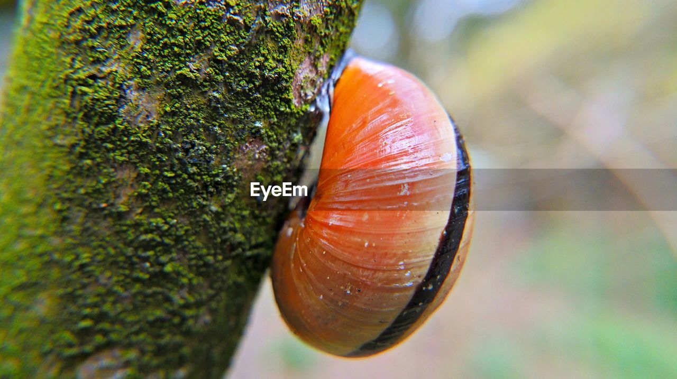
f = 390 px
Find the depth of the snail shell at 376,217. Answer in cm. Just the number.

2.6

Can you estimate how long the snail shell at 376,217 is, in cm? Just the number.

2.0

